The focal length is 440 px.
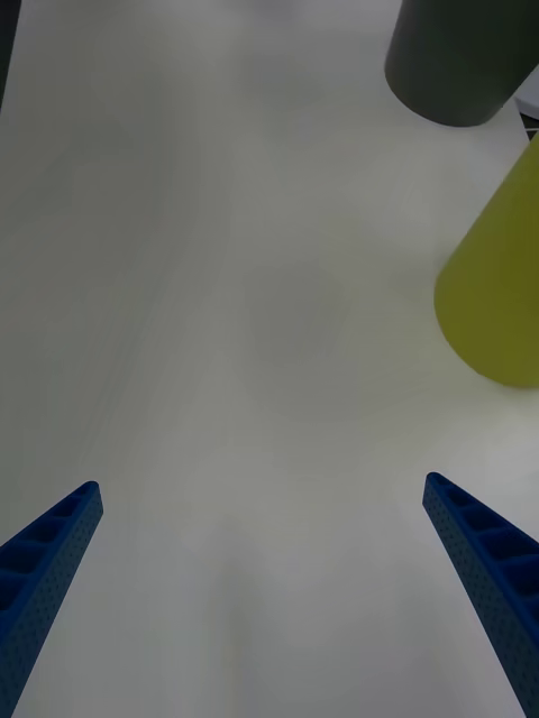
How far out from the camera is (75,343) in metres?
0.354

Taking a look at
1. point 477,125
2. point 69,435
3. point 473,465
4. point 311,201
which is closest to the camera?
point 69,435

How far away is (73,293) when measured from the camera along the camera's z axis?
1.214ft

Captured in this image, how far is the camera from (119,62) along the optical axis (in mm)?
485

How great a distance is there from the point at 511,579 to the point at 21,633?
12.6 cm

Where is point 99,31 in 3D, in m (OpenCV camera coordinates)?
(-0.188, -0.377, 0.496)

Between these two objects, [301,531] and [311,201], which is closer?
[301,531]

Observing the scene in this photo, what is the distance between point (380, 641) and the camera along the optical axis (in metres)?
0.326

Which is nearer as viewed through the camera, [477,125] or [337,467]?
[337,467]

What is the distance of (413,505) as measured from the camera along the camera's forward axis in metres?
0.373

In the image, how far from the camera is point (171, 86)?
19.28 inches

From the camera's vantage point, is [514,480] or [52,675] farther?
[514,480]

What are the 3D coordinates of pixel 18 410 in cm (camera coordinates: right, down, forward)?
(-18.1, 3.5, 32.2)

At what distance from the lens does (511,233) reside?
33.2 cm

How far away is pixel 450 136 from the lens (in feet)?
1.850

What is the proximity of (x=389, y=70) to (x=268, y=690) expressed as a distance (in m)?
0.681

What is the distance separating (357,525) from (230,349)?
0.587ft

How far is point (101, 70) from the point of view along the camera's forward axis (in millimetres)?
473

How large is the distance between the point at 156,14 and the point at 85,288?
0.395 metres

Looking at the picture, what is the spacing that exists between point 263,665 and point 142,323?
273mm

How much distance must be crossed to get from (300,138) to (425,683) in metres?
0.534

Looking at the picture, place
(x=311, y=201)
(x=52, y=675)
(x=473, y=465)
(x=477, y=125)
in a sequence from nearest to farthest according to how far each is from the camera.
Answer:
(x=52, y=675), (x=473, y=465), (x=311, y=201), (x=477, y=125)

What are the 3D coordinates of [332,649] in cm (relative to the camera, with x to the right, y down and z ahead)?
(4.9, 20.7, 31.5)
